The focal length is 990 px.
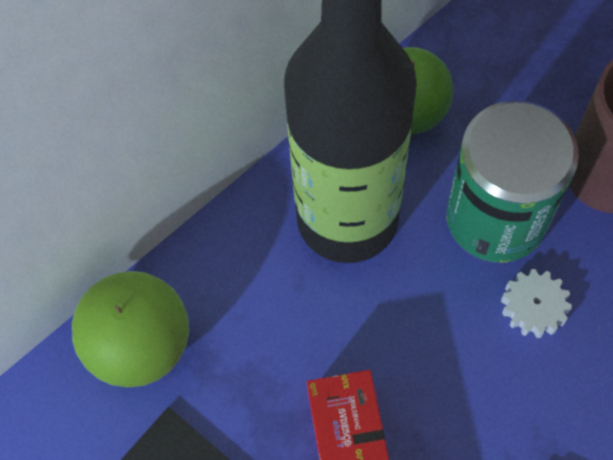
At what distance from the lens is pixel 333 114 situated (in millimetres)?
543

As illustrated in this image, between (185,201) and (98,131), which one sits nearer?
(98,131)

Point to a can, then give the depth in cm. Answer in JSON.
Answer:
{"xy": [510, 179], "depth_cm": 62.5}

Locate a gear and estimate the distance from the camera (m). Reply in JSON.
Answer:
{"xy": [532, 311], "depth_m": 0.693}

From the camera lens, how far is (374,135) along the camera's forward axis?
1.817 feet

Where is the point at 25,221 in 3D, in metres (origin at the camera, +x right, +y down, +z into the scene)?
(-0.164, -0.005, 0.582)

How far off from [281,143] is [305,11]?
0.460 feet

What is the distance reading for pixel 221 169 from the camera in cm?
72.3

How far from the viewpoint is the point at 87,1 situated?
1.586 ft

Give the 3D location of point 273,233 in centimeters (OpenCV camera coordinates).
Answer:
(-2.4, 0.2, 73.5)

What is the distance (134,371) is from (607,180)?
13.73 inches

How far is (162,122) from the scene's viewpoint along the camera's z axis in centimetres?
61.5

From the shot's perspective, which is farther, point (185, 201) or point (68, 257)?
point (185, 201)

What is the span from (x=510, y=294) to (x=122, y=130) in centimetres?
29.5

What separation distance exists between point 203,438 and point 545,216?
0.893ft

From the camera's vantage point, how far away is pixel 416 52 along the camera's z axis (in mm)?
729

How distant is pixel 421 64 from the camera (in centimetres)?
72.0

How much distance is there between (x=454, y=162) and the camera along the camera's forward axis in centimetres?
75.4
